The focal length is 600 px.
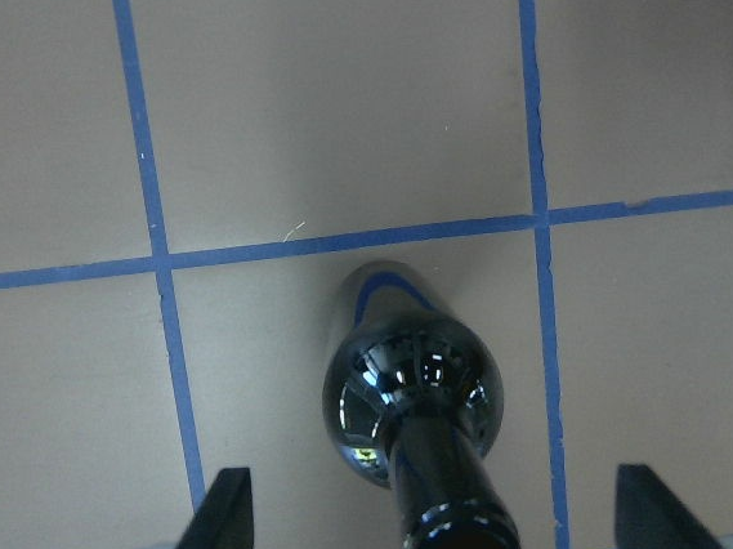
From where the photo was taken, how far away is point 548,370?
1.285ft

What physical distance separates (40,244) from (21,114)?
8.0 centimetres

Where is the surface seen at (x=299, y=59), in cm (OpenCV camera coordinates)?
(-4.1, -13.1, 36.2)

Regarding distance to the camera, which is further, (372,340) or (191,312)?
(191,312)

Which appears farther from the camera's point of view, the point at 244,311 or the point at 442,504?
the point at 244,311

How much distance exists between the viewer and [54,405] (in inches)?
15.51

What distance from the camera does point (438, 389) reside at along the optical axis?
211 mm

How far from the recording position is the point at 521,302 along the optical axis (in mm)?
385

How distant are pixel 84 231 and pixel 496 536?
324 mm

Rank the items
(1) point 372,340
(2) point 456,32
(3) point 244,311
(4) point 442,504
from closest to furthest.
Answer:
(4) point 442,504 → (1) point 372,340 → (2) point 456,32 → (3) point 244,311

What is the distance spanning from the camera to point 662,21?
0.359 metres

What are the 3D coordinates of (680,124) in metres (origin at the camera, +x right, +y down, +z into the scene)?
(0.199, -0.095, 0.368)

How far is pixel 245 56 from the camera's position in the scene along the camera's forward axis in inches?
14.25

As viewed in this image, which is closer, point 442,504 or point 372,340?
point 442,504

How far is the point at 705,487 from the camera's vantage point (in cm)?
40.4

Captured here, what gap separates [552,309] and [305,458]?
0.190 metres

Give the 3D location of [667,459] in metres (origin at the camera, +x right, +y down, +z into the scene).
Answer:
(0.205, 0.126, 0.401)

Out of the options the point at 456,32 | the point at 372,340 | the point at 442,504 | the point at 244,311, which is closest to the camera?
the point at 442,504

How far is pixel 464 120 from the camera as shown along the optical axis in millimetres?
368

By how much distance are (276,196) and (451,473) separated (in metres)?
0.249

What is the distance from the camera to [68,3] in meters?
0.357

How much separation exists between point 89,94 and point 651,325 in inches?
15.12

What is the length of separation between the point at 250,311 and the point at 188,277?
4.4cm
